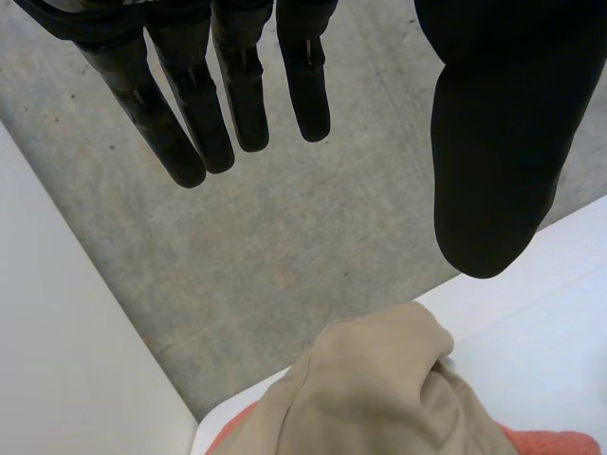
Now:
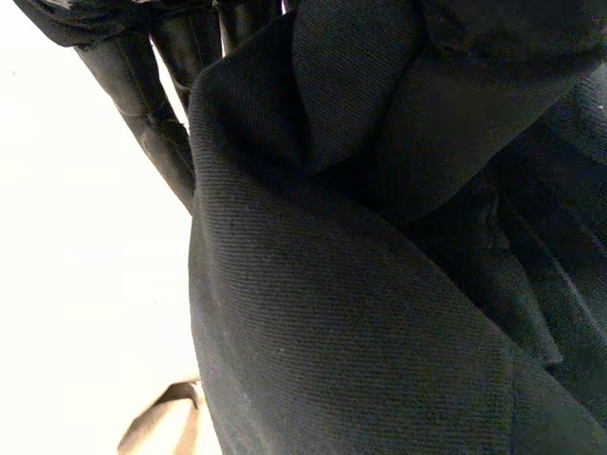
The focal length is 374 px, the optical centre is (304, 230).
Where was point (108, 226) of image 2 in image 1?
[323, 193]
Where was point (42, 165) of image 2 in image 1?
[282, 127]
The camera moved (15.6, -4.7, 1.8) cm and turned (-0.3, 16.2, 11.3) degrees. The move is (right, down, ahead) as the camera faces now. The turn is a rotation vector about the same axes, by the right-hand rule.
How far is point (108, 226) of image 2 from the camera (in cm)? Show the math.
Same point in image 1: (323, 193)
Lens distortion: small
Without the rotation = (323, 193) rotated by (0.3, -16.2, -11.3) degrees = (208, 197)
Parallax in x = 208 - 108 = 100 px
Pixels from centre = 208 - 304 = -96 px
Depth = (focal length * move right - pixels from centre * move ahead) / parallax = (374 * 15.6 - (-96) * 1.8) / 100 = (5834.4 - (-172.8)) / 100 = 6007.2 / 100 = 60.1 cm
